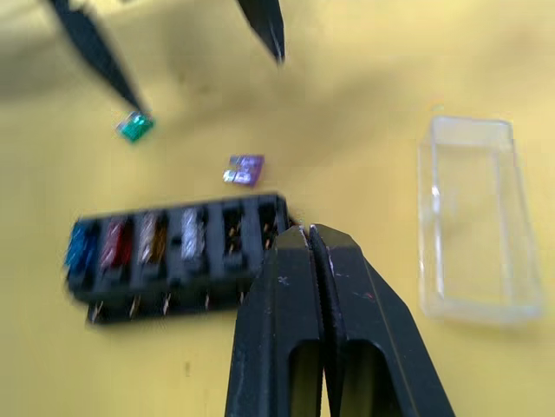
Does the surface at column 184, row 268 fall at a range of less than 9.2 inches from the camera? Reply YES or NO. YES.
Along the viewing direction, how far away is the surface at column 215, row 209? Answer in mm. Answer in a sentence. The surface at column 215, row 209 is at a depth of 136 millimetres.
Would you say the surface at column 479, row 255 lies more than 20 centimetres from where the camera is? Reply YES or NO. NO.
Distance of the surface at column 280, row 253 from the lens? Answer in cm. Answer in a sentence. The camera is separated from the surface at column 280, row 253 by 7.4 centimetres.
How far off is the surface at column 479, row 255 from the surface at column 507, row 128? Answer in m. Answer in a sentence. distance from the surface at column 507, row 128 to the surface at column 479, row 255 is roughly 0.069 metres
